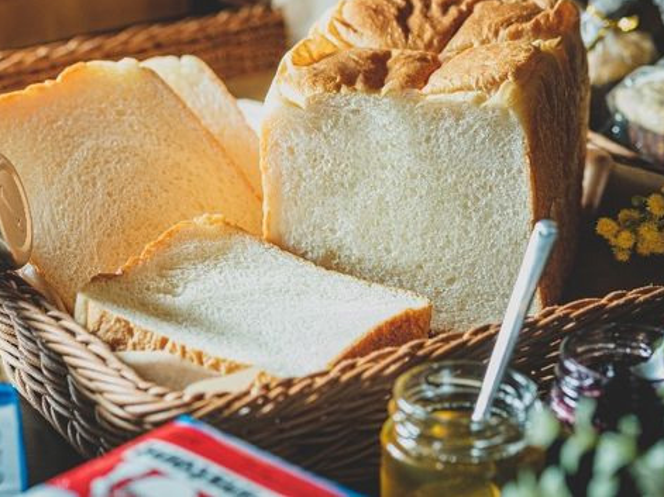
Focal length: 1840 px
Tell me how long the thick bread slice at 246,306 is, end to end. Answer in centimeters. A rough figure will do. Just the number. 13
Can you tell me whether the thick bread slice at 246,306 or the metal spoon in jar at 516,313 is closer to the camera? metal spoon in jar
